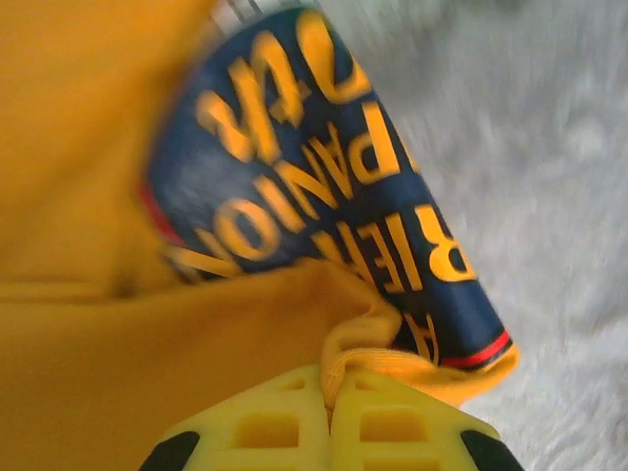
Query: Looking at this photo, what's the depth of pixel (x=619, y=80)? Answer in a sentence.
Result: The range from the camera to pixel (x=619, y=80) is 244 mm.
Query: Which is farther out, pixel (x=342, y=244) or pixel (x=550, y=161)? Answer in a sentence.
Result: From the camera's viewpoint, the farther of pixel (x=342, y=244) and pixel (x=550, y=161) is pixel (x=550, y=161).
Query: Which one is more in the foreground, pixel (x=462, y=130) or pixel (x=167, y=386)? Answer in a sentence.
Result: Of pixel (x=462, y=130) and pixel (x=167, y=386), the one in front from the camera's view is pixel (x=167, y=386).
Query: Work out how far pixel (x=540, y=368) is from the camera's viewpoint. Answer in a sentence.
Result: In camera coordinates, pixel (x=540, y=368) has a depth of 203 mm.
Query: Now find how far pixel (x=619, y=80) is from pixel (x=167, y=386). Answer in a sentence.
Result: distance from pixel (x=167, y=386) to pixel (x=619, y=80) is roughly 295 mm
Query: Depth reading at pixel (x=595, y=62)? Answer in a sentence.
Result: Pixel (x=595, y=62) appears at a camera distance of 239 mm.
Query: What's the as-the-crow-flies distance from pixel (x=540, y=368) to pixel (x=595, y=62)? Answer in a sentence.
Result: The direct distance between pixel (x=540, y=368) and pixel (x=595, y=62) works out to 181 mm.
